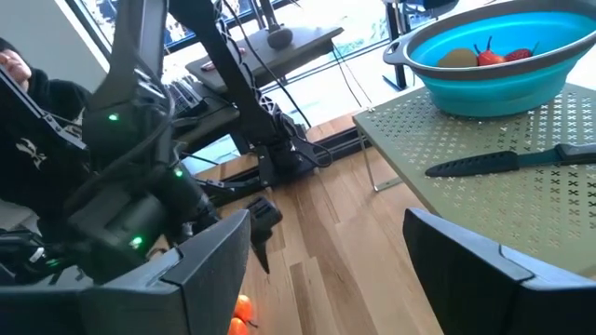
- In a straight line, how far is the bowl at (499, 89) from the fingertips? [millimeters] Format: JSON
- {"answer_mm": 280}
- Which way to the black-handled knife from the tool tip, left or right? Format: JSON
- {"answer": "right"}
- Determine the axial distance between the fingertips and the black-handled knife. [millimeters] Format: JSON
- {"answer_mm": 152}
